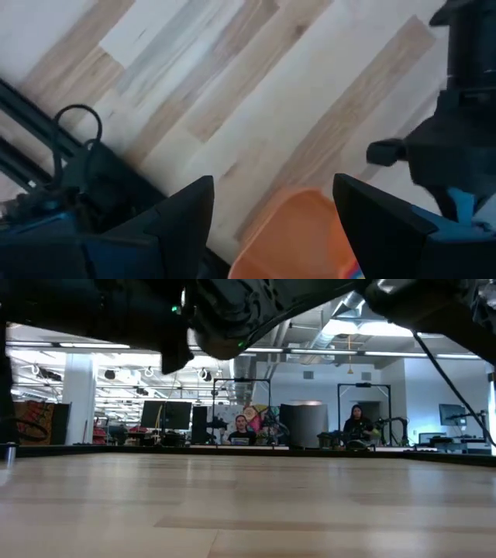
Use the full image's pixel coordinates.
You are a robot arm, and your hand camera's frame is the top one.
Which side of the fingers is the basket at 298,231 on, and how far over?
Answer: Something like 5.3 cm to the right.
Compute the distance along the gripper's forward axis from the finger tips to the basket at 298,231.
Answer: Estimated 17.4 cm.
